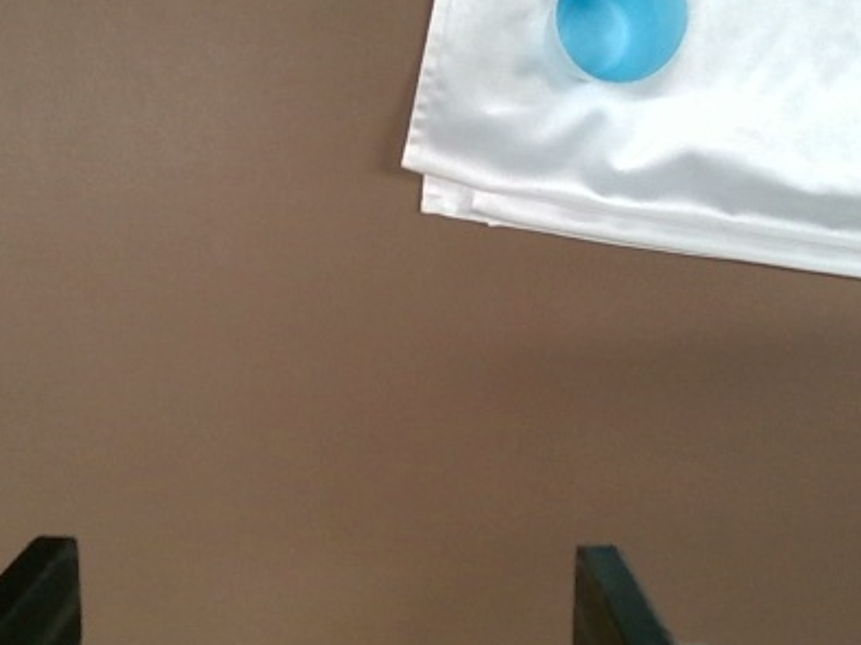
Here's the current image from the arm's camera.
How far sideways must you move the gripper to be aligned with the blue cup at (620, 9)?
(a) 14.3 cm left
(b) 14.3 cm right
(b)
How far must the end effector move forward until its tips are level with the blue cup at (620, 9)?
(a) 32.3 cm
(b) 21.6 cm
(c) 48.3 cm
(a)
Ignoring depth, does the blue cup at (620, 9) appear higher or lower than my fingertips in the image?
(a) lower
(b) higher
(b)
